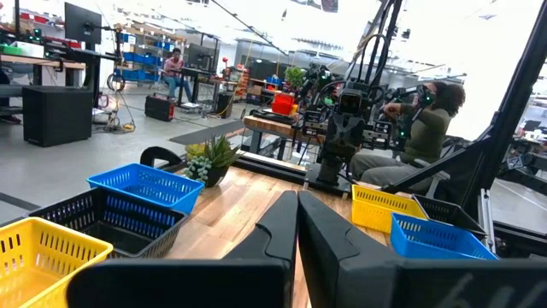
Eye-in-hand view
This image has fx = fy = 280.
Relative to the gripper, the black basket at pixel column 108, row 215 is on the left.
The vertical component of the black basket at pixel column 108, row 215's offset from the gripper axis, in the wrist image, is 7.0in down.
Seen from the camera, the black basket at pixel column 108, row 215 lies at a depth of 17.0in.
